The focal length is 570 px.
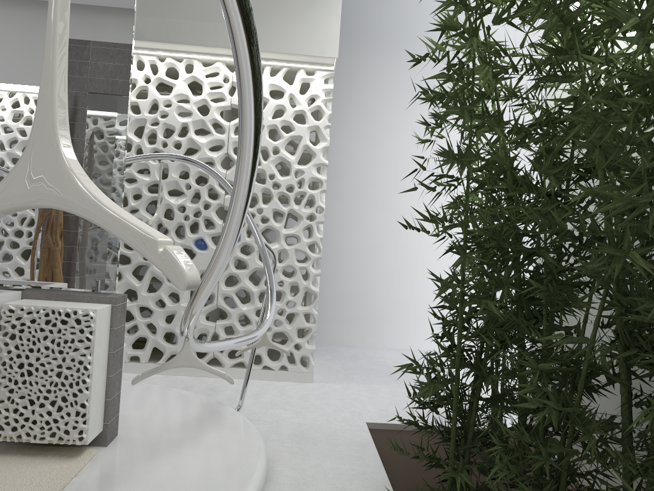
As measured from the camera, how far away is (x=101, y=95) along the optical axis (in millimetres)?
3314

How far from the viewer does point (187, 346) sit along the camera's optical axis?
236cm

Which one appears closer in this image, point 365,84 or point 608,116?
point 608,116

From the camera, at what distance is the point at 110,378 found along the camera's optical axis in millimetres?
3198

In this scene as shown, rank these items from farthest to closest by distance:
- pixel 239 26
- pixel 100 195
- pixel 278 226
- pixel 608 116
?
pixel 278 226
pixel 608 116
pixel 239 26
pixel 100 195

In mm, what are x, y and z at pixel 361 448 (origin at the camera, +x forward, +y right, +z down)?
(3892, 239, 1393)

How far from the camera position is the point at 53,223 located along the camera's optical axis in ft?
10.8

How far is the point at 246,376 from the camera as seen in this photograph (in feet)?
14.4

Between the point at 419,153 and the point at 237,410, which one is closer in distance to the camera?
the point at 237,410

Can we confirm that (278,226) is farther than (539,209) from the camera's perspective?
Yes

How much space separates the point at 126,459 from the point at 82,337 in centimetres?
71

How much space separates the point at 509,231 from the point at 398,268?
5.05m

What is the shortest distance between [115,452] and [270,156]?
3.25 m

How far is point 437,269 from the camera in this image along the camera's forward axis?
315 inches

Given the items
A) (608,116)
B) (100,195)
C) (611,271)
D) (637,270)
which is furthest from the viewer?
(637,270)

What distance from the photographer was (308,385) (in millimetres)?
5519

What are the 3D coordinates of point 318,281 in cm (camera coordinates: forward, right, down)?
(578, -9, 37)

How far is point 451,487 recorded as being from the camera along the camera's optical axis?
9.92ft

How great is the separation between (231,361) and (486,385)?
3318 millimetres

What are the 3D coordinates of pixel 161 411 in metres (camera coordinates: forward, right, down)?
(3.92, -1.14, 1.15)

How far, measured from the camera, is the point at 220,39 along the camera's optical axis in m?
5.18

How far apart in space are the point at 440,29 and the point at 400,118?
5230 millimetres

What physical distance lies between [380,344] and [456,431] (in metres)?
4.96
